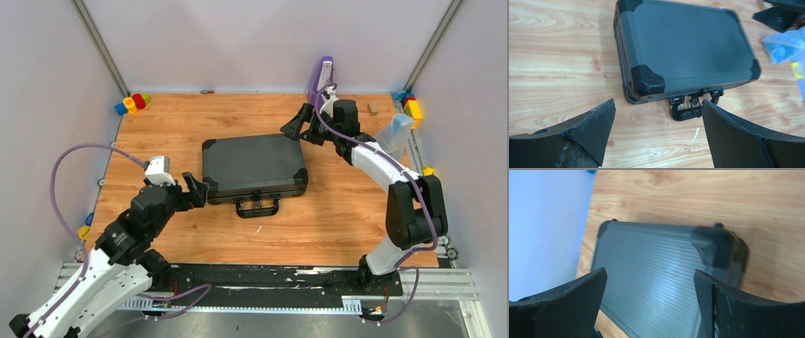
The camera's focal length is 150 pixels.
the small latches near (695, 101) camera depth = 36.9 cm
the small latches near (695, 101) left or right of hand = right
